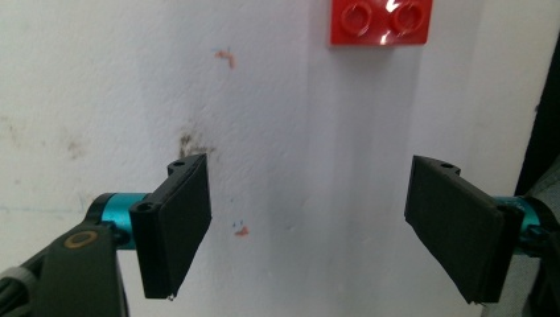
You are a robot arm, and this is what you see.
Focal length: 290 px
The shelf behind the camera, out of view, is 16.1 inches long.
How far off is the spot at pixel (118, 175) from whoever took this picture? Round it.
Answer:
Roughly 17 cm.
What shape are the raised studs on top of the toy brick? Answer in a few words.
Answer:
Round, like short cylinders
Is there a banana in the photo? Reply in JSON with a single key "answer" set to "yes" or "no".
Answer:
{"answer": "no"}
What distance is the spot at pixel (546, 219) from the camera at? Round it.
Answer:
Roughly 8 cm.
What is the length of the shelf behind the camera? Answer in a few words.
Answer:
16.1 inches
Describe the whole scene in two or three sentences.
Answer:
Two black gripper jaws with teal parts behind them reach in from the left and right over a pale, marked surface. A shiny red toy brick with studs sits at the top edge, partly cut off by the frame. The surface has a few dark smudges and small orange-red marks.
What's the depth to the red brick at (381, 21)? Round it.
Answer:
Roughly 9 cm.
